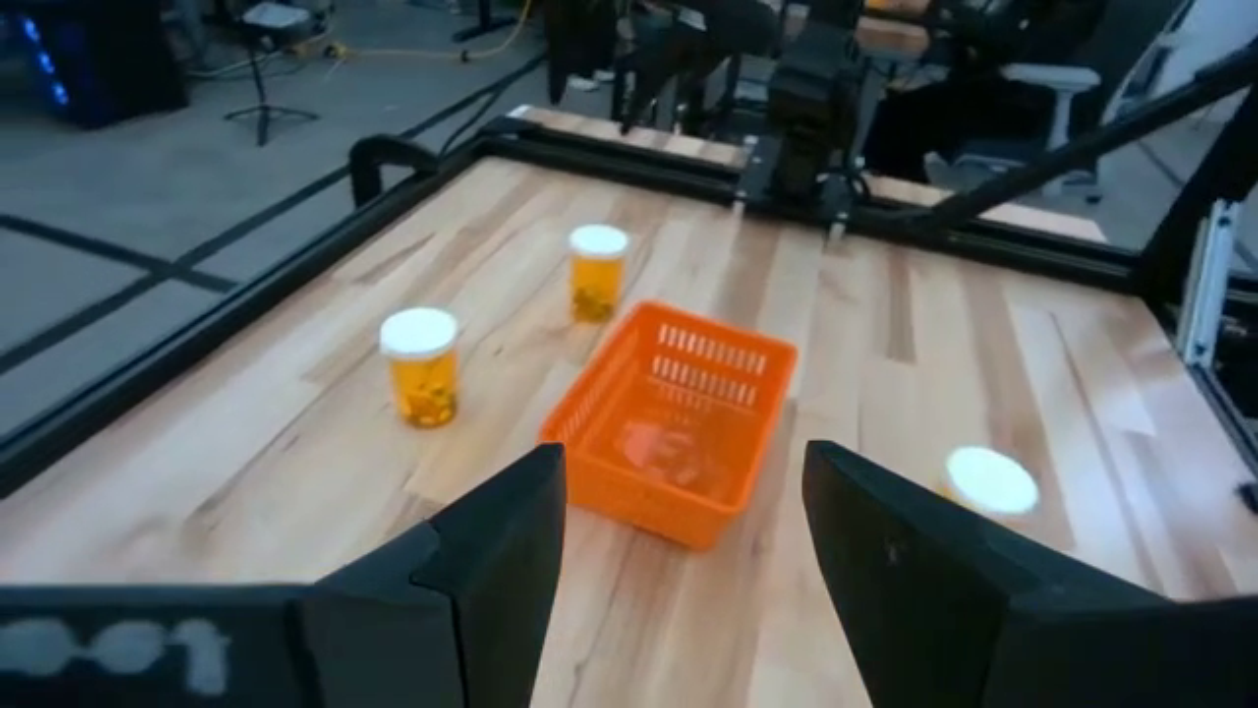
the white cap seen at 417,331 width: 0.043 m
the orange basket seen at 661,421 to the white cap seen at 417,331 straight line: 0.167 m
